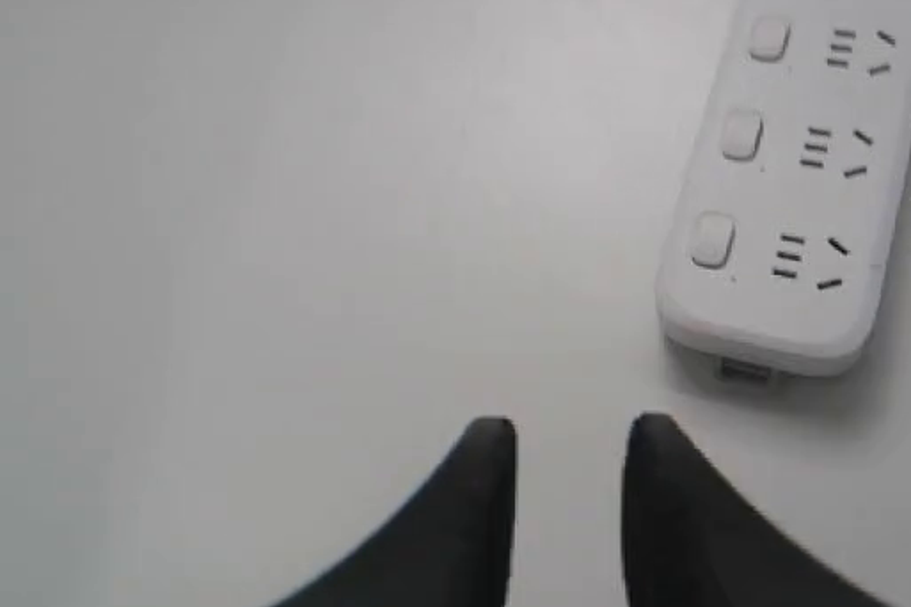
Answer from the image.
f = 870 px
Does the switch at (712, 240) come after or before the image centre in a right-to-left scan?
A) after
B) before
B)
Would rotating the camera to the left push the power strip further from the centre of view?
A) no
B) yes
B)
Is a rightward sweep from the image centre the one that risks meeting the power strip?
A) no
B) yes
B)
